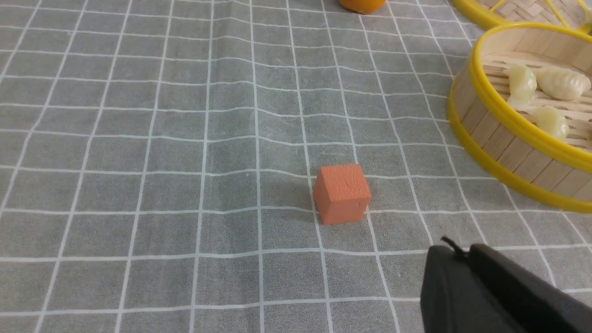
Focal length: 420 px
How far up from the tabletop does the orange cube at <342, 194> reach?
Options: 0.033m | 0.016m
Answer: 0.033m
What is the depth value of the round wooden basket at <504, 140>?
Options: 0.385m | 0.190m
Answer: 0.385m
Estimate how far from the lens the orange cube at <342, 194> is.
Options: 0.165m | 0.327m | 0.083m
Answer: 0.327m
